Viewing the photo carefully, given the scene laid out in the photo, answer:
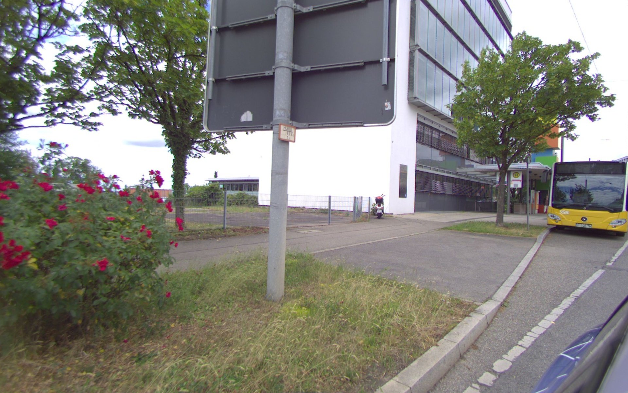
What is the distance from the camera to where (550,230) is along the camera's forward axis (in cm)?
1310

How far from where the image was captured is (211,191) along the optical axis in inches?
366

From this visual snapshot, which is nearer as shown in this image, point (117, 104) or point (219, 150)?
point (117, 104)

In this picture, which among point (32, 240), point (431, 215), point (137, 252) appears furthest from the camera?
point (431, 215)

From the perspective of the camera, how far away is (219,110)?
4.75 metres

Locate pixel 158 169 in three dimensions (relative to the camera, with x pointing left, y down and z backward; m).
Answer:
(1.53, -0.22, -3.30)

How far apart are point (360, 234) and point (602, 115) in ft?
34.8

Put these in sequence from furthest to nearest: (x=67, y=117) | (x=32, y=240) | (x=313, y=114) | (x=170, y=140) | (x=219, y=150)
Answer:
(x=219, y=150)
(x=170, y=140)
(x=67, y=117)
(x=313, y=114)
(x=32, y=240)

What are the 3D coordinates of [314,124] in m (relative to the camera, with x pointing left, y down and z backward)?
(-0.06, -0.84, -4.17)

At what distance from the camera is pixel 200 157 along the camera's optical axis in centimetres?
1140

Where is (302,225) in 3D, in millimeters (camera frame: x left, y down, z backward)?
(285, 1174, -11974)

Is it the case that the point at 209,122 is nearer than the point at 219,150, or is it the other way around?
the point at 209,122

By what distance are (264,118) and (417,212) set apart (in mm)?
18284

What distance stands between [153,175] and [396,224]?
11.4 metres

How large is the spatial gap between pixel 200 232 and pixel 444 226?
9.37 m

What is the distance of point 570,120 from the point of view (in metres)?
13.4

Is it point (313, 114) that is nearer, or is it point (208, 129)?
point (313, 114)

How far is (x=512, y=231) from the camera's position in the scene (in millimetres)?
12012

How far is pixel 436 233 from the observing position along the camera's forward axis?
1130 cm

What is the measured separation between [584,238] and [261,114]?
43.6 ft

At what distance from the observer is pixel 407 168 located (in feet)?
67.2

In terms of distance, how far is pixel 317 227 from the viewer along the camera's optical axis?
38.3ft

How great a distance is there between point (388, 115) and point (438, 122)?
22.1 m
